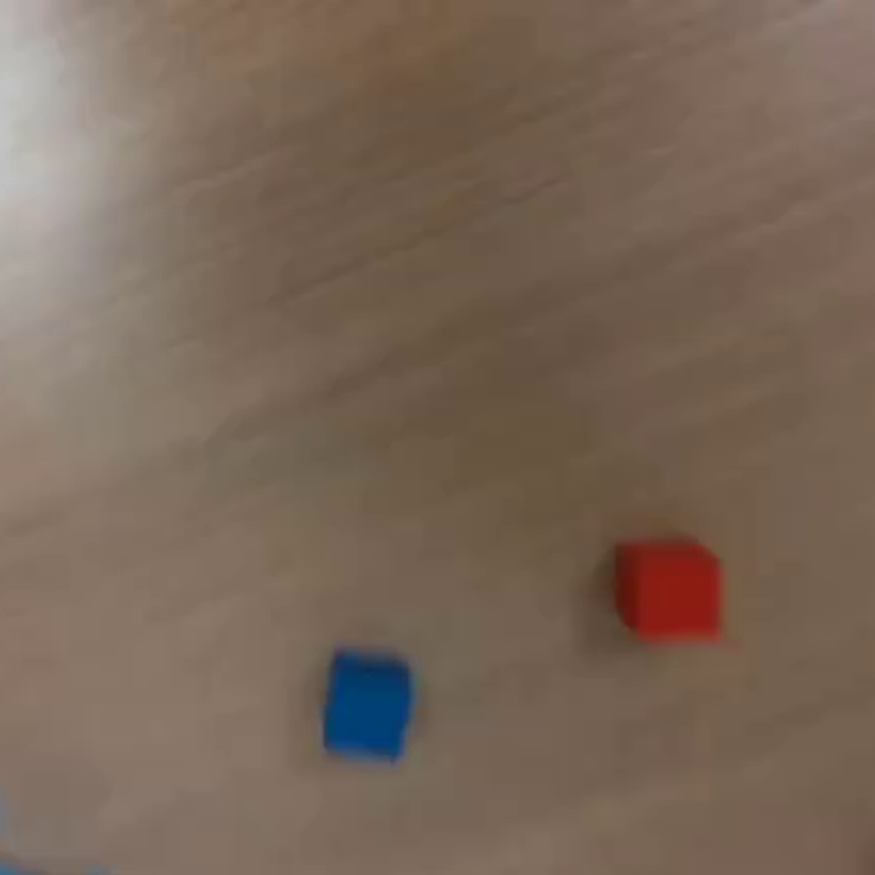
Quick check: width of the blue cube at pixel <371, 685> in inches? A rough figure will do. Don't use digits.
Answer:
one inch
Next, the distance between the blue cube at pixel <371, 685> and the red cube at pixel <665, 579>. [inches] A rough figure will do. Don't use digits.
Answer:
four inches
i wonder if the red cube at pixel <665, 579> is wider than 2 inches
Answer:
no
